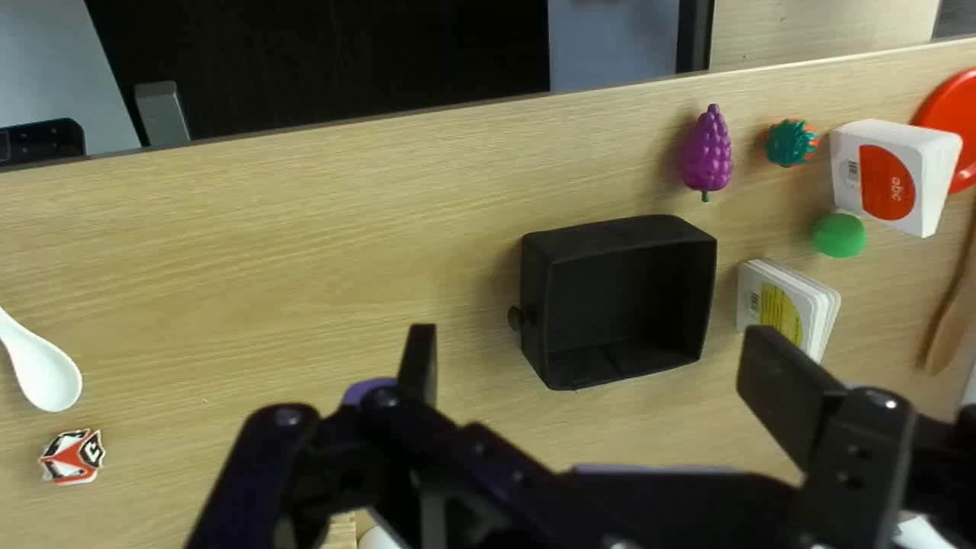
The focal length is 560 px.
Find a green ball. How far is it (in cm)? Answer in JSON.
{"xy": [838, 235], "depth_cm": 59.0}
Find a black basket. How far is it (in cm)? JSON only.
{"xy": [618, 239], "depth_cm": 50.4}
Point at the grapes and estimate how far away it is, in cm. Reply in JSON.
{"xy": [707, 157], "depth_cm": 50.2}
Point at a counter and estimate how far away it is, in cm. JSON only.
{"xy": [268, 252], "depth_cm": 47.3}
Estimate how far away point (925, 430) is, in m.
0.11
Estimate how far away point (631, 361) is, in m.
0.57
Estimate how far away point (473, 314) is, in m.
0.55
